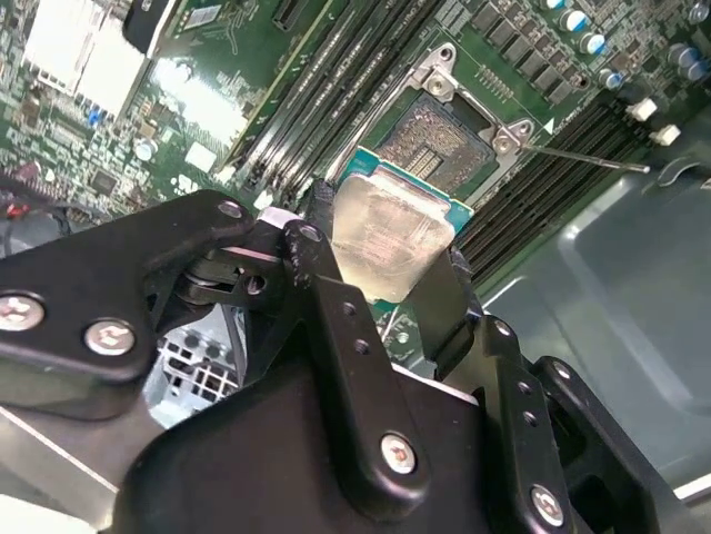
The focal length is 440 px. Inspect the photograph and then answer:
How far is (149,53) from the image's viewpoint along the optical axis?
0.143 metres

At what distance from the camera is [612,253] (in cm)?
22.4

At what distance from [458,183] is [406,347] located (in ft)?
0.413

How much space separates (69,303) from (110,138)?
0.649 ft

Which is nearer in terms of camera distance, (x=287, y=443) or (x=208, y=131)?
(x=287, y=443)

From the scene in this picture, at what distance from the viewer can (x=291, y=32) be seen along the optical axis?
0.653 ft

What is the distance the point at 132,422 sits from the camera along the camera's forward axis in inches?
2.39

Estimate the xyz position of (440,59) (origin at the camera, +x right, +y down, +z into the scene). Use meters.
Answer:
(0.041, -0.096, 0.204)

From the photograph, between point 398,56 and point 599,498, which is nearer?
point 599,498

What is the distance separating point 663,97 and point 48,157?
0.316 metres

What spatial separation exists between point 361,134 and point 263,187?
5.7cm

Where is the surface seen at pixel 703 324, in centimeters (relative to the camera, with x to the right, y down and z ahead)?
(13.7, 2.3, 17.0)

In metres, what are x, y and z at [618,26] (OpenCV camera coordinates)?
(0.120, -0.108, 0.197)

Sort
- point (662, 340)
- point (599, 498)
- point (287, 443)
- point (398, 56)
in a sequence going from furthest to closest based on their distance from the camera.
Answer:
point (398, 56) → point (662, 340) → point (599, 498) → point (287, 443)

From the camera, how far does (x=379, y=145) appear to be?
225 mm

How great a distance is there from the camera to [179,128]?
0.223 m

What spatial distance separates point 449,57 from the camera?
0.204 m

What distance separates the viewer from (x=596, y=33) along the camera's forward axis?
198 mm

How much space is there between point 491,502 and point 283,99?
0.631 ft

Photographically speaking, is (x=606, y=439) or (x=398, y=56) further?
(x=398, y=56)

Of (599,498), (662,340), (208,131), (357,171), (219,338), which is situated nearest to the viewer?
(599,498)

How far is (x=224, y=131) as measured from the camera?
0.734ft

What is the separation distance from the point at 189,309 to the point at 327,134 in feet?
0.485
